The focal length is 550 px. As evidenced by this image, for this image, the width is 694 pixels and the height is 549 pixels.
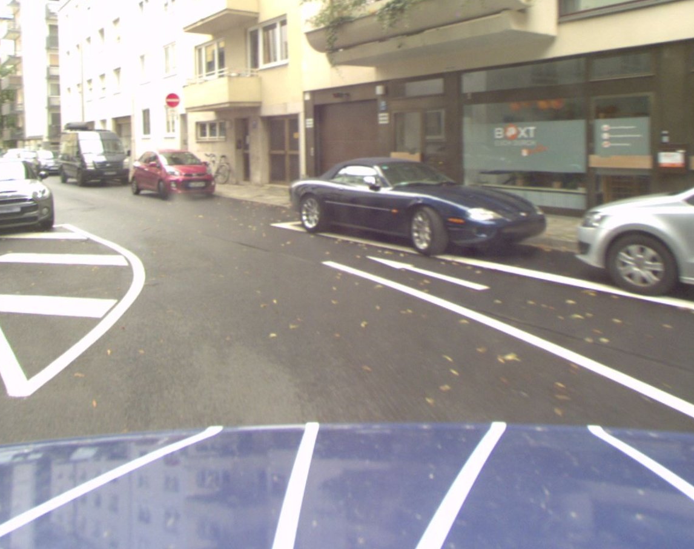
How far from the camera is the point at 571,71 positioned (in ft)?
34.8

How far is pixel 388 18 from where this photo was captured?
9527mm

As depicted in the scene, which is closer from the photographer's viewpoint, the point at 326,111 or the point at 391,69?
the point at 391,69

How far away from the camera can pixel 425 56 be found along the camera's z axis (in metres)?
10.2

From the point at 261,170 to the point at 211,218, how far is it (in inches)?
223

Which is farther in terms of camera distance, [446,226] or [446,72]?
[446,72]

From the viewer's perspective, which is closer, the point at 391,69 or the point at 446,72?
the point at 446,72

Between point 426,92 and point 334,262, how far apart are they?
24.0ft

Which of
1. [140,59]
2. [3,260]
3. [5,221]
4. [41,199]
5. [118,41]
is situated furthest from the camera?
[118,41]

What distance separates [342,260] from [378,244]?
141 centimetres

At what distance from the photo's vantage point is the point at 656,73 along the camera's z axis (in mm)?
8182

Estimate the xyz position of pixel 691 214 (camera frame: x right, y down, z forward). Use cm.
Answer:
(311, -57, 524)

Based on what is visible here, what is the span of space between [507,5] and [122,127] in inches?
1106

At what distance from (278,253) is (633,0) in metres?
6.93

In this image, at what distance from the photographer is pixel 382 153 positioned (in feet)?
43.0

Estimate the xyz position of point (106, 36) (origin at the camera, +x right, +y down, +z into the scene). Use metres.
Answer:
(-15.37, -14.83, 31.77)

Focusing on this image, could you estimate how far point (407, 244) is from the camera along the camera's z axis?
7.78 meters

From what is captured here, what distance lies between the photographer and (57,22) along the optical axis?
151ft

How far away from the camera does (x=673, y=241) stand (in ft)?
17.2

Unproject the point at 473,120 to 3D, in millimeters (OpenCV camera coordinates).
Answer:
(2641, -3236, 11432)

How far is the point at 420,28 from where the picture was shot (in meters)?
9.32

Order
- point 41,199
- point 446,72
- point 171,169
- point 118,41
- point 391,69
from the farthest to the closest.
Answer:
point 118,41 > point 171,169 > point 391,69 > point 446,72 > point 41,199

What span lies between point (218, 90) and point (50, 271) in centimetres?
1082
